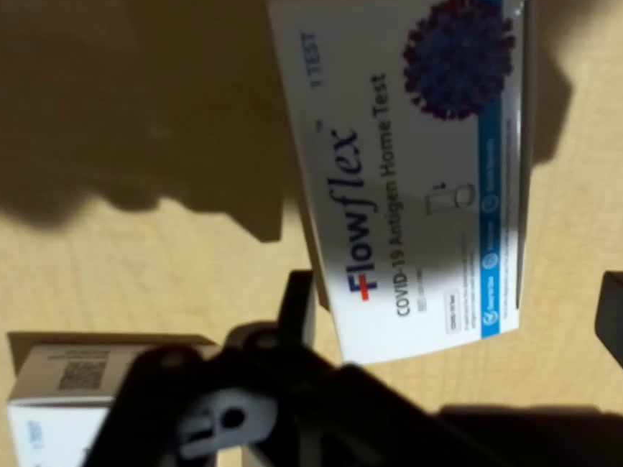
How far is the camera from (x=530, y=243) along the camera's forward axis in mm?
204

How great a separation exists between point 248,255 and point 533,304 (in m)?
0.124

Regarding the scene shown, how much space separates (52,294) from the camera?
19.5 cm

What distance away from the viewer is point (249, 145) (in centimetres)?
17.2

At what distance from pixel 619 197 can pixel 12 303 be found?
228 millimetres

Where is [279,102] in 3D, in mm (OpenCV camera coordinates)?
(-10, -41, 166)

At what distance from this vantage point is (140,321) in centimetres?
20.5

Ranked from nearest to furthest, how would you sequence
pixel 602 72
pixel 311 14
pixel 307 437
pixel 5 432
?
1. pixel 307 437
2. pixel 311 14
3. pixel 602 72
4. pixel 5 432

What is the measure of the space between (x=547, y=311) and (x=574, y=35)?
118 mm

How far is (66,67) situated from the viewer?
0.511 feet

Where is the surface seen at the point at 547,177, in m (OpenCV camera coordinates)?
(0.088, -0.021, 0.189)

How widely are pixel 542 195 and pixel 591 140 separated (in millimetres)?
25

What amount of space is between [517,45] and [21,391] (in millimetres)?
192

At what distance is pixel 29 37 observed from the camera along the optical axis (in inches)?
5.94

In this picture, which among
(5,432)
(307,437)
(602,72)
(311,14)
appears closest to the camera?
(307,437)

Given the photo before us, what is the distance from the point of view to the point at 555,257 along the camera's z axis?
20.9 centimetres

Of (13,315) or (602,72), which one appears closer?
(602,72)

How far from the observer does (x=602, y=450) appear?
83 millimetres

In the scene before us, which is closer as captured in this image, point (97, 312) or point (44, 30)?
point (44, 30)

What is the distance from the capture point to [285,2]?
0.457ft

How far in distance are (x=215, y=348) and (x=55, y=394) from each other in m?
0.056

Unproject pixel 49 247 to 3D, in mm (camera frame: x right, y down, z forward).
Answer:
(-87, 5, 185)

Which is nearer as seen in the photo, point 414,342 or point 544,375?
point 414,342
